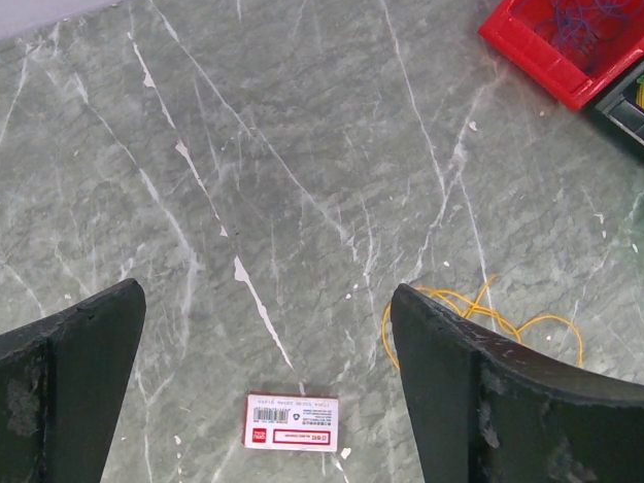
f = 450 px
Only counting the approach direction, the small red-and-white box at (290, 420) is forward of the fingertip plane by 2.2 cm.
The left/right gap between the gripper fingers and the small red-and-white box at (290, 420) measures 1.0 cm to the right.
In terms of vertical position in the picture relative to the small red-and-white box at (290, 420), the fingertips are further up.
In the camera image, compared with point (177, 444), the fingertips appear higher.
